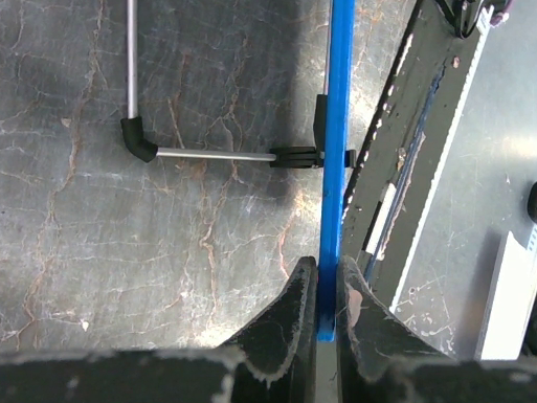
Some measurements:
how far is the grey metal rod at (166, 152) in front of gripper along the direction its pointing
I'd say 10.9 cm.
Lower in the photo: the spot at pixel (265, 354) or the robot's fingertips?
In the photo, the spot at pixel (265, 354) appears lower than the robot's fingertips.
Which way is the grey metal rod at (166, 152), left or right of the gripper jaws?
From what I can see, left.
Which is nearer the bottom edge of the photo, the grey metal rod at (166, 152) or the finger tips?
The finger tips are nearer the bottom of the photo than the grey metal rod at (166, 152).
